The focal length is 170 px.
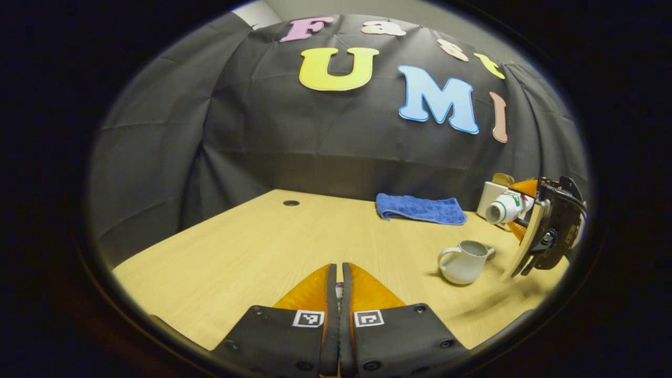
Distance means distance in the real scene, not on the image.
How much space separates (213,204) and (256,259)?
2.156 feet

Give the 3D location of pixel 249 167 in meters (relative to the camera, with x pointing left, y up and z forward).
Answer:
(0.393, 0.121, 0.675)

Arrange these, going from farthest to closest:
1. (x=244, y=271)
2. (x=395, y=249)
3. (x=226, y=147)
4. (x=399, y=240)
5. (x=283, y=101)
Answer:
(x=226, y=147) > (x=283, y=101) > (x=399, y=240) > (x=395, y=249) > (x=244, y=271)

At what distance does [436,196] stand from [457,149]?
24.6cm

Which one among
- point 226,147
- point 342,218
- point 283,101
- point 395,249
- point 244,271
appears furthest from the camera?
point 226,147

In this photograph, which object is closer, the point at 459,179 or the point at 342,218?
the point at 342,218

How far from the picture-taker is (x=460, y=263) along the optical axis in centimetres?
19.5

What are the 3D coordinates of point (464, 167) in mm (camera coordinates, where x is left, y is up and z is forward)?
(-545, 117, 552)

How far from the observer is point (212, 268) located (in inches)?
7.86

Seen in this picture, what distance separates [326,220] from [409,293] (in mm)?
317

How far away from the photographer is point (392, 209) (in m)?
0.523

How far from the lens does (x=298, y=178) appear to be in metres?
0.691

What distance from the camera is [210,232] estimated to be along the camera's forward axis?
0.992 feet

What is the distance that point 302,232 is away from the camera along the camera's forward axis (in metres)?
0.377

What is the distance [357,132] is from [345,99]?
16.7cm

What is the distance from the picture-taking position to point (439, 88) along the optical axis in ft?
1.612

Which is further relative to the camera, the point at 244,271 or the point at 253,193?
the point at 253,193

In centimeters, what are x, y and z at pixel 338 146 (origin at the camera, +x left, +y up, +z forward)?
(-0.9, 19.5, 61.9)

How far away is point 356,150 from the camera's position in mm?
615

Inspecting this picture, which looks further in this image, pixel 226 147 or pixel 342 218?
pixel 226 147

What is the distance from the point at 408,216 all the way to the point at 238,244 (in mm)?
491

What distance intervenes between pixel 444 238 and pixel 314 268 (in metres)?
0.355

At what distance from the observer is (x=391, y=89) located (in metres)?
0.539
